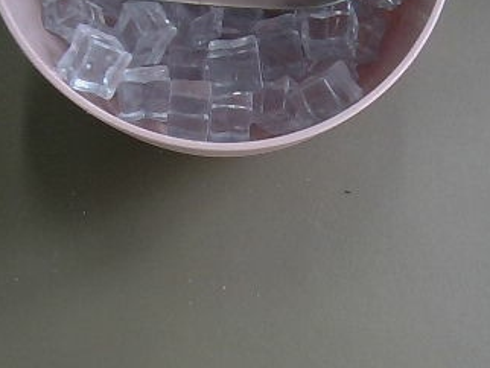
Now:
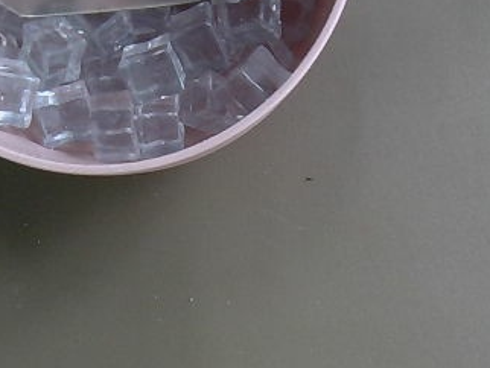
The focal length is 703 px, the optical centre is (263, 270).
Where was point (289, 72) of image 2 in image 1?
[365, 89]
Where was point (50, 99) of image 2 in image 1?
[135, 77]
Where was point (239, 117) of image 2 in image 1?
[309, 124]
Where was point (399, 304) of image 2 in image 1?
[416, 319]
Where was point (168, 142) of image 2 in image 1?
[235, 135]
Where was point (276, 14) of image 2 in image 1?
[354, 35]
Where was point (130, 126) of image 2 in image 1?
[206, 114]
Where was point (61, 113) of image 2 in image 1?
[144, 91]
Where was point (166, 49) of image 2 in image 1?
[252, 49]
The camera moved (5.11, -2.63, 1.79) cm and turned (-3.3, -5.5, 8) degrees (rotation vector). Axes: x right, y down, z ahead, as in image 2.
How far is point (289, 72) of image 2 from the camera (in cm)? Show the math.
Same point in image 1: (365, 89)
Lens distortion: small
With the camera's turn undone = (365, 89) rotated by (3.3, 5.5, -8) degrees = (407, 24)
Disparity in x = 407 - 289 = 118 px
Pixels from centre = 407 - 263 = 144 px
Depth = (focal length * move right - pixels from centre * move ahead) / disparity = (703 * 5.11 - 144 * 1.79) / 118 = (3592.33 - 257.76) / 118 = 3334.57 / 118 = 28.3 cm
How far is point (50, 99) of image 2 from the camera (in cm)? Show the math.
Same point in image 1: (135, 77)
Lens distortion: small
With the camera's turn undone = (135, 77) rotated by (3.3, 5.5, -8) degrees = (174, 51)
Disparity in x = 174 - 50 = 124 px
Pixels from centre = 174 - 263 = -89 px
Depth = (focal length * move right - pixels from centre * move ahead) / disparity = (703 * 5.11 - (-89) * 1.79) / 124 = (3592.33 - (-159.31)) / 124 = 3751.64 / 124 = 30.3 cm
